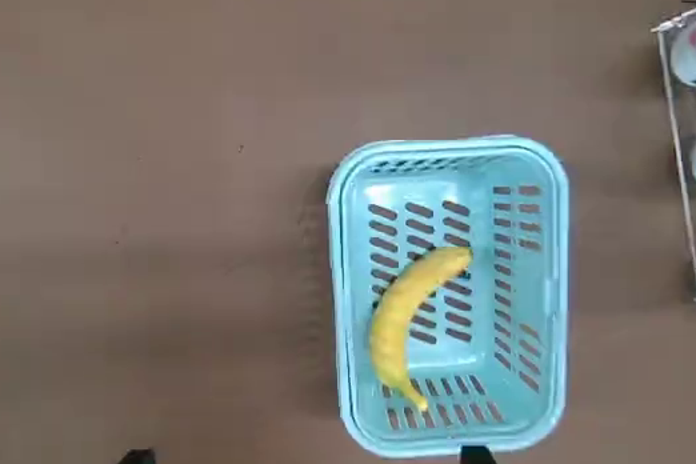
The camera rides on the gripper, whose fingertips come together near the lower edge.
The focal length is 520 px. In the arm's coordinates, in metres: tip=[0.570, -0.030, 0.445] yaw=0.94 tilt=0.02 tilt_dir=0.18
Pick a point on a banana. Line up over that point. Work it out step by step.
Banana: at (442, 264)
Where the gripper would land: (329, 268)
Error right in the image: about 0.123 m
Error up in the image: about 0.006 m
Image right, in the arm's axes = (cos(yaw), sin(yaw)) = (cos(0.94), sin(0.94)) = (0.590, 0.808)
Image up, in the arm's axes = (-sin(yaw), cos(yaw)) = (-0.808, 0.590)
Move = error right * image right + error up * image up = 0.123 * (0.590, 0.808) + 0.006 * (-0.808, 0.590) = (0.068, 0.103) m
New position = tip + move = (0.570, -0.030) + (0.068, 0.103) = (0.638, 0.073) m
Distance to move = sqrt(0.068^2 + 0.103^2) = 0.123 m
Already lined up (within 0.02 m)? 0.123 >= 0.02, so no
